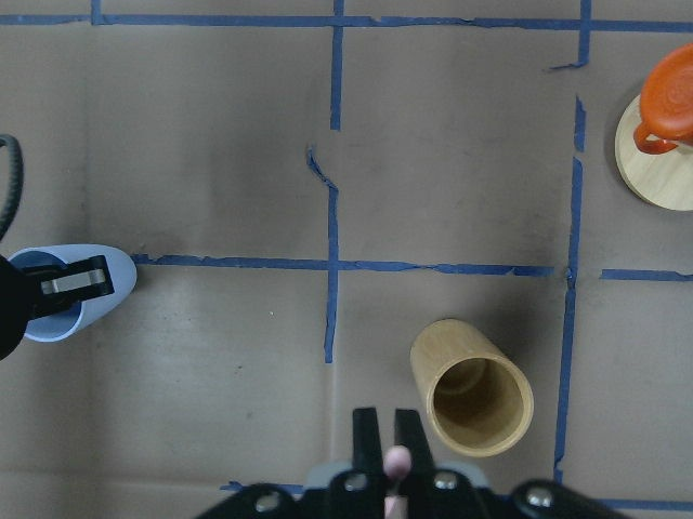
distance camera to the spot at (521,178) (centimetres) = 48.8
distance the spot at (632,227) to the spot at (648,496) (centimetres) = 27.8
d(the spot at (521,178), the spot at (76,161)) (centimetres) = 44.5
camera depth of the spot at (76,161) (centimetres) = 50.5
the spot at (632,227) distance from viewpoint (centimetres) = 48.8
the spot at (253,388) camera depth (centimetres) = 51.7
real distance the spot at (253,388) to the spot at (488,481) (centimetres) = 26.0
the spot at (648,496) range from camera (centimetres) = 51.0
